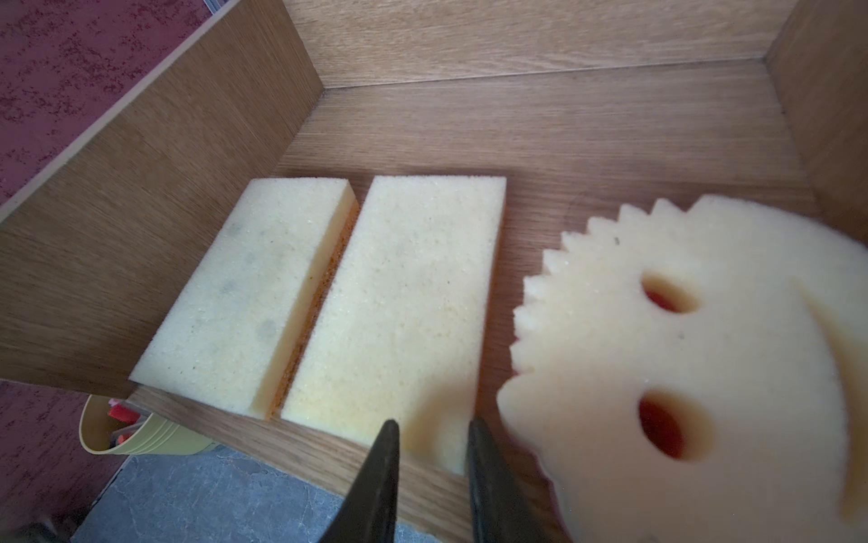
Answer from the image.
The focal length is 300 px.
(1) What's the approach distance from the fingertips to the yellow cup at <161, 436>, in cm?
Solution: 18.1cm or so.
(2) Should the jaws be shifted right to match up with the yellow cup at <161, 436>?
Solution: nope
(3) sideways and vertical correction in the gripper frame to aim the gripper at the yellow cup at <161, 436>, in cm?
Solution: Shift 31.9cm left and 25.1cm down.
